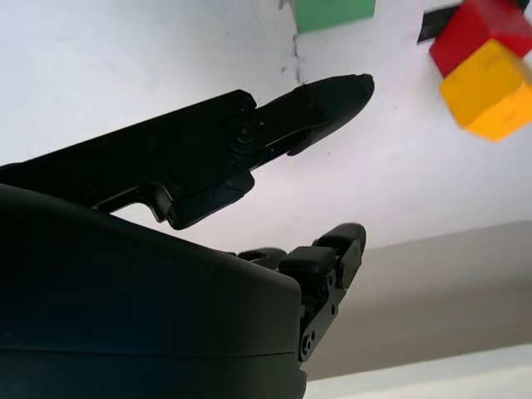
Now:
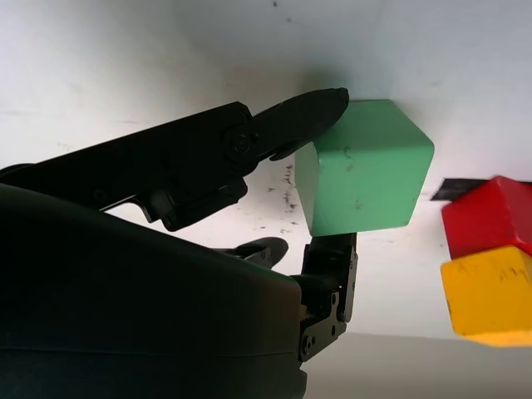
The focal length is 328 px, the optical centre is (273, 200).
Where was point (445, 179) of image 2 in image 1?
[425, 15]
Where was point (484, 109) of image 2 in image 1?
out of view
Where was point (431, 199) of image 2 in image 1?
[418, 41]
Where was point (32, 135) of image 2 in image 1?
[82, 61]
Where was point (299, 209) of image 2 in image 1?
hidden
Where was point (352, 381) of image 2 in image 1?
[393, 287]
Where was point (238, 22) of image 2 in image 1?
out of view
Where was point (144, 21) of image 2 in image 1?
out of view
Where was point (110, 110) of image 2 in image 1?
[143, 13]
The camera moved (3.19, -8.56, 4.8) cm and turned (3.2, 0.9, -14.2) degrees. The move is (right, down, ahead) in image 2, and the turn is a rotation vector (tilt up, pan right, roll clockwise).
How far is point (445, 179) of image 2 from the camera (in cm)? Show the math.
Match in image 1: (425, 15)
Lens distortion: small
Corrected for the turn = (425, 15) rotated by (-3.2, -0.9, 14.2) degrees = (452, 80)
Shift in y = 80 - 179 = -99 px
Pixels from centre = 80 - 200 = -120 px
Depth = (focal length * move down - pixels from centre * move ahead) / shift = (328 * (-8.56) - (-120) * 4.8) / (-99) = (-2807.68 - (-576)) / (-99) = -2231.68 / (-99) = 22.5 cm
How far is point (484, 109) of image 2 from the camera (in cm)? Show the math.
Match in image 1: out of view, so can't triangulate
Depth: about 16.7 cm
